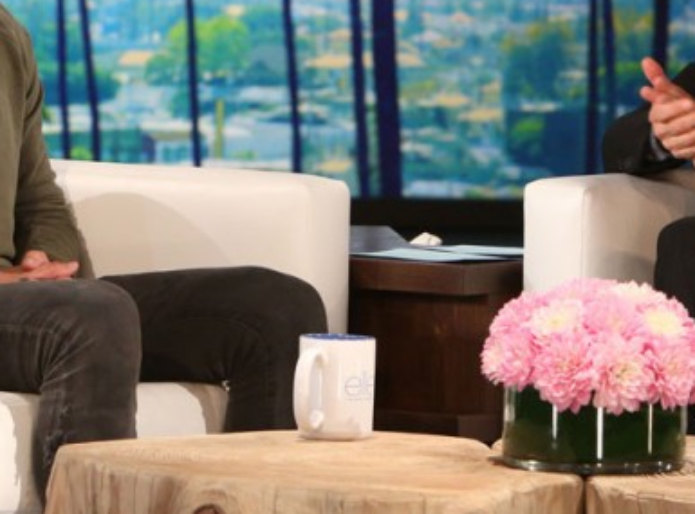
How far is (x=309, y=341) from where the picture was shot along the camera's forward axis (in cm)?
483

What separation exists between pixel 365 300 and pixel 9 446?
5.65 ft

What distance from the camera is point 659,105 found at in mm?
6300

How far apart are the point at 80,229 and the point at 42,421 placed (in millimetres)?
1541

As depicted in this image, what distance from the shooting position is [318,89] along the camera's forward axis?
14.6m

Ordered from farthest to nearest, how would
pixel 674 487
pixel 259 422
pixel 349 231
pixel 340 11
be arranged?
pixel 340 11 > pixel 349 231 > pixel 259 422 > pixel 674 487

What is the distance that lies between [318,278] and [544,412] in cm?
226

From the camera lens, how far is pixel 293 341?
6.10 m

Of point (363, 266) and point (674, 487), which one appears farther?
point (363, 266)

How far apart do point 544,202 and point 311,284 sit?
42 cm

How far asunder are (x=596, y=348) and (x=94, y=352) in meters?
1.08

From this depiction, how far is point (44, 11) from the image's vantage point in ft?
47.2

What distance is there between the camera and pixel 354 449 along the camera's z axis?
15.6 feet

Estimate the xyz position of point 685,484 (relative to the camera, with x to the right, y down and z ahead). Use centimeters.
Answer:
(33, 22, 440)

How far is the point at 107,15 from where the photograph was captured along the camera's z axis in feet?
47.4

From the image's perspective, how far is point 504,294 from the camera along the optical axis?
6.79 meters

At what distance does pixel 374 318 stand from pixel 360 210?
766 cm

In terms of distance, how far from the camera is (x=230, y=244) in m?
6.80

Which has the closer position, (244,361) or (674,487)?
(674,487)

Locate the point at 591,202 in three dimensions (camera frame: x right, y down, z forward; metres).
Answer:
(0.35, -0.08, 6.33)

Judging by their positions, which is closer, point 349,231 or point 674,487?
point 674,487

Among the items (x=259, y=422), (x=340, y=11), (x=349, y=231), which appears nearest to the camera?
(x=259, y=422)

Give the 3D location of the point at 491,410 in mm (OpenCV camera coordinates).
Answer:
(222, 236, 6865)
